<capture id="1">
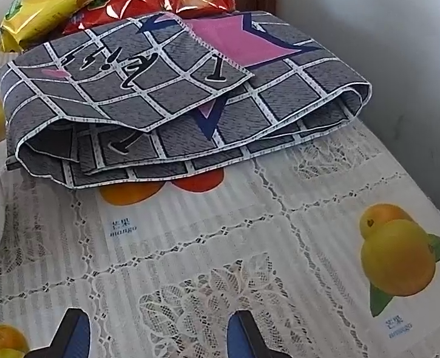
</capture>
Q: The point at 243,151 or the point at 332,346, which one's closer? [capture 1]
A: the point at 332,346
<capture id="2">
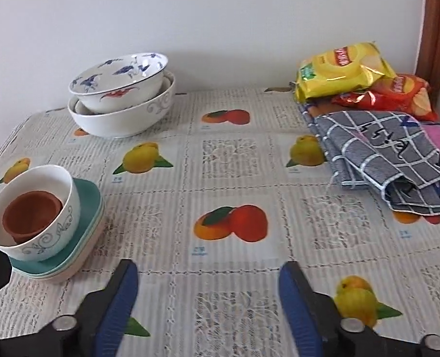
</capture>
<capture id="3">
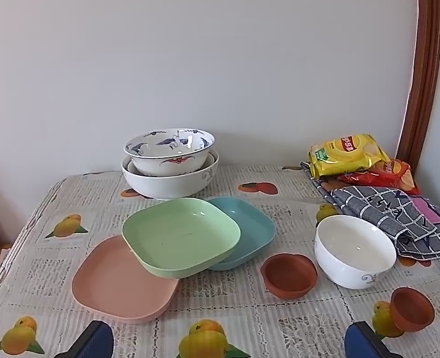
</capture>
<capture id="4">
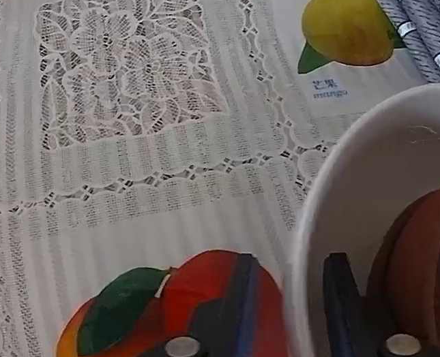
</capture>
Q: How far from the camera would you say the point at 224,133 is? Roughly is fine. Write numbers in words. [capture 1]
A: two hundred fifty-three millimetres
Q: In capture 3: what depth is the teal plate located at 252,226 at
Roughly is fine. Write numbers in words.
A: four hundred forty-one millimetres
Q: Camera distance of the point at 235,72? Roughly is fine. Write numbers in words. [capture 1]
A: two hundred eighty-three millimetres
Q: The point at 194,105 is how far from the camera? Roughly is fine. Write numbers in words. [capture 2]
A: five hundred fifty-eight millimetres
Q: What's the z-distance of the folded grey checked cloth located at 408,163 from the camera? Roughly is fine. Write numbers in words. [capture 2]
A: three hundred fifty-eight millimetres
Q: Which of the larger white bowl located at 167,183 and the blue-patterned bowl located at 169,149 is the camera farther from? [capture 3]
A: the blue-patterned bowl
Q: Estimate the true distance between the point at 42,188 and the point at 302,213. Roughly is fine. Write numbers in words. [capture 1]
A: one hundred seventy-seven millimetres
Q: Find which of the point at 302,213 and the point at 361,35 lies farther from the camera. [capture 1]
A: the point at 361,35
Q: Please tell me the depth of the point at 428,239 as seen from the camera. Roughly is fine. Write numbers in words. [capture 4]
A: eighty-eight millimetres
